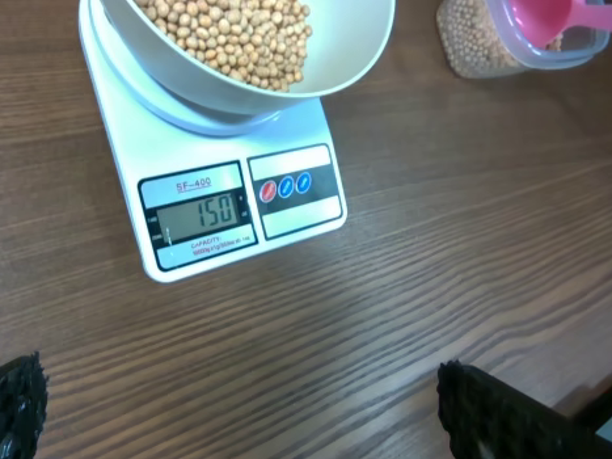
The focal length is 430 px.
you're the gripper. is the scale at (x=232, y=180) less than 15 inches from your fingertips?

Yes

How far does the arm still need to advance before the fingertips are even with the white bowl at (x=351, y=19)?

8.6 inches

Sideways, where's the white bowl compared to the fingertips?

2.4 inches to the right

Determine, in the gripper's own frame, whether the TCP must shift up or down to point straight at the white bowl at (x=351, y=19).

Up

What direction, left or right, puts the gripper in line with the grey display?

Left

